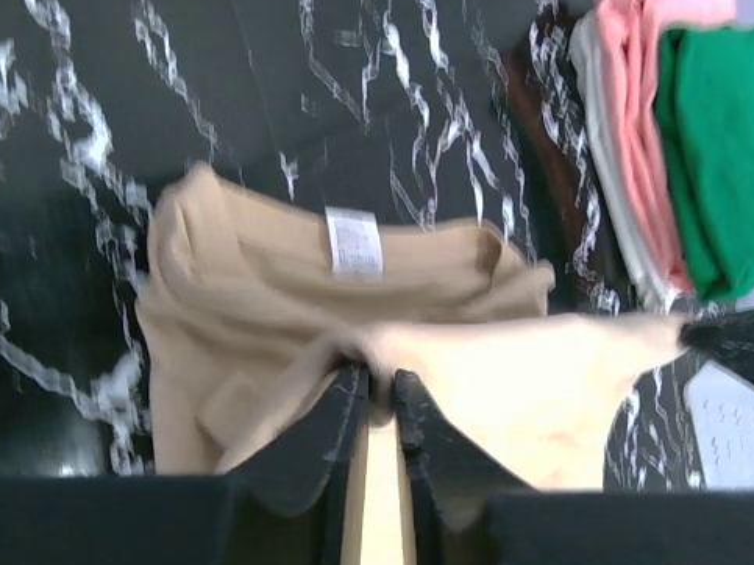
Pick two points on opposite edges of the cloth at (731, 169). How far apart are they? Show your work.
True span ≈ 18.4 cm
Edges: (708, 29), (751, 290)
Apparent span = √((751 - 708)² + (290 - 29)²) = 265 px
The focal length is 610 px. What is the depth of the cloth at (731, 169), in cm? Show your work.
Depth = focal length × true span / apparent span = 610 × 18.4 / 265 = 42.4 cm
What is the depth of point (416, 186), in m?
0.325
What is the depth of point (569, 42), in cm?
44.1
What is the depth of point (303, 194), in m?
0.276
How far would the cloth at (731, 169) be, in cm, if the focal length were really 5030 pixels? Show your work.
Depth = focal length × true span / apparent span = 5030 × 18.4 / 265 = 349.3 cm
